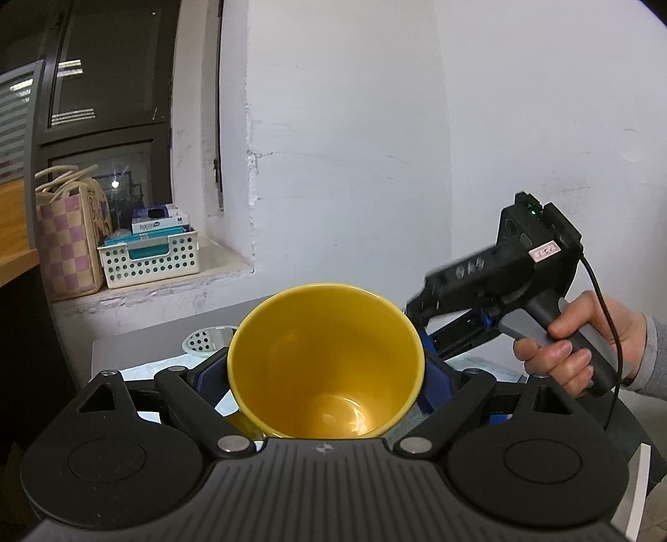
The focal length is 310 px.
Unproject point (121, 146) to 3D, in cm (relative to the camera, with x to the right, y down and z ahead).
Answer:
(-88.6, -56.5, 103.5)

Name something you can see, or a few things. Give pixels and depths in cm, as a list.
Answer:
- yellow mug (325, 355): 16.4 cm
- white perforated basket (150, 259): 50.4 cm
- checked bag (69, 242): 41.2 cm

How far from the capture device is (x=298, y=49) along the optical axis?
1.684ft

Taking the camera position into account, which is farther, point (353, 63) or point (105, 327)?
point (353, 63)

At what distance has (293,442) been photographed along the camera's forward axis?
62 mm

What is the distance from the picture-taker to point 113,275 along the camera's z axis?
47.3 centimetres

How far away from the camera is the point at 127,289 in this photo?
0.479m

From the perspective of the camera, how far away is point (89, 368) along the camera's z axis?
0.443 metres

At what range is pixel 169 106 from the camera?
1077 mm

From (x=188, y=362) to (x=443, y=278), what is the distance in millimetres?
296

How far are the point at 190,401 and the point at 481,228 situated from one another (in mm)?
813

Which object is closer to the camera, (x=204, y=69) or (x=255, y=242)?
(x=255, y=242)

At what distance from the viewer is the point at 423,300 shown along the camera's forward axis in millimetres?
198

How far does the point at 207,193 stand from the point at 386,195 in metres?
0.807

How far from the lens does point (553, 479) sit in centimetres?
3.9

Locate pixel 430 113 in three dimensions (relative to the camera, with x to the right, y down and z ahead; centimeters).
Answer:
(27.1, -43.1, 70.2)

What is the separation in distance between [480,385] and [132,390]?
0.111 metres

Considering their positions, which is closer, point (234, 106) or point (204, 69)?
point (234, 106)
